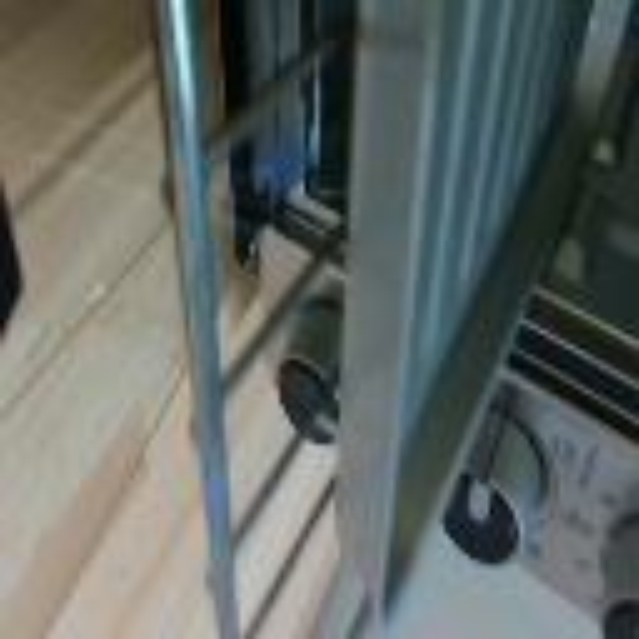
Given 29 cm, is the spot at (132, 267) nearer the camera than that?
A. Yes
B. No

A

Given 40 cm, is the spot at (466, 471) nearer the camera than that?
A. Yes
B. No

A

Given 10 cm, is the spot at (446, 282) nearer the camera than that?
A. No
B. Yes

A

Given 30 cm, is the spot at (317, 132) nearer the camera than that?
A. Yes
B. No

A

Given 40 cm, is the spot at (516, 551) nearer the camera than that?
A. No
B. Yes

B

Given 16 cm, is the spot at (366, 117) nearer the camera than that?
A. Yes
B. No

A

